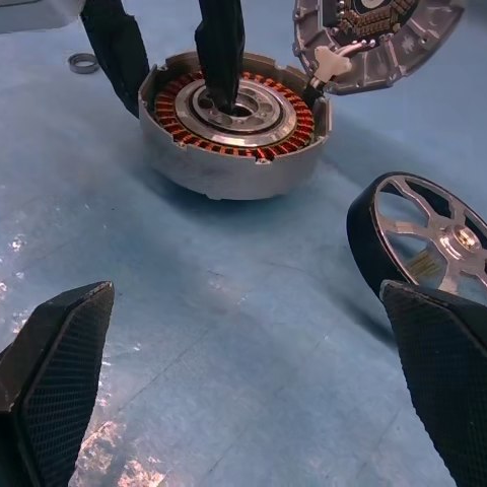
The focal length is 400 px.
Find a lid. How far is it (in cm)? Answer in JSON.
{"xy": [355, 46], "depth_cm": 19.3}
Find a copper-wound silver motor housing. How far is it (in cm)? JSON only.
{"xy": [222, 177], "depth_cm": 18.5}
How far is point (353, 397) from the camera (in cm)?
15.5
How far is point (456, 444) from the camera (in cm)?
7.3
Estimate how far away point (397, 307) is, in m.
0.095
